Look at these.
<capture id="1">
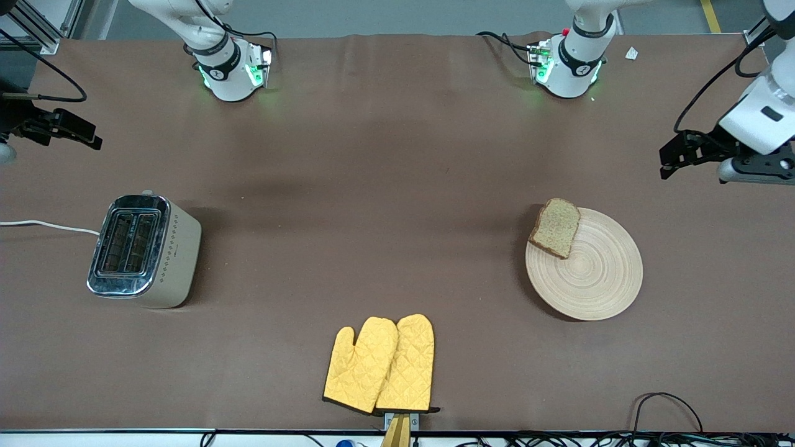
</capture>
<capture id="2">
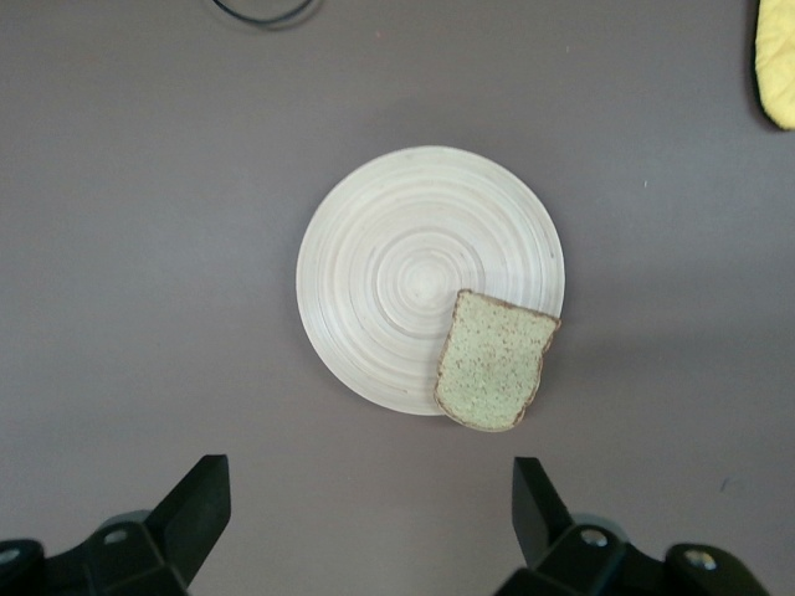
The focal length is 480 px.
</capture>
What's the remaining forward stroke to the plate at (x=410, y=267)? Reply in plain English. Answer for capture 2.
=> 0.415m along the approach axis.
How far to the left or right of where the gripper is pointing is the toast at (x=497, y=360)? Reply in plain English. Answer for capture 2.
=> I'd say 0.116m to the right.
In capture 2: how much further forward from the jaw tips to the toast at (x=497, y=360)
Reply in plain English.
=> 0.368m more.
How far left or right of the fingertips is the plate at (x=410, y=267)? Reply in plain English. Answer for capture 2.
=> Looks like 0.020m to the right.
